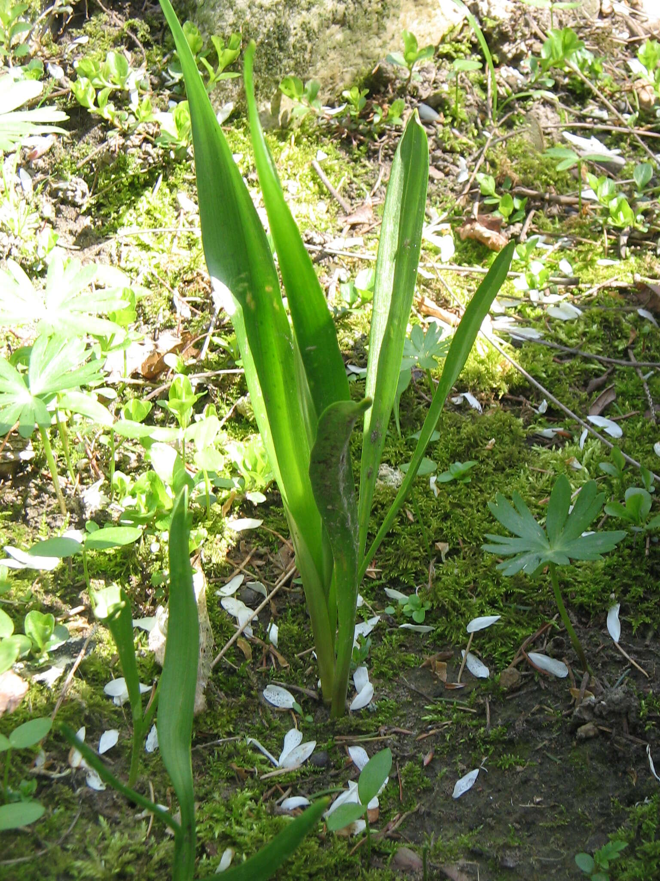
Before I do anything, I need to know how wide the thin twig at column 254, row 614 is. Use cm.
0.2 centimeters.
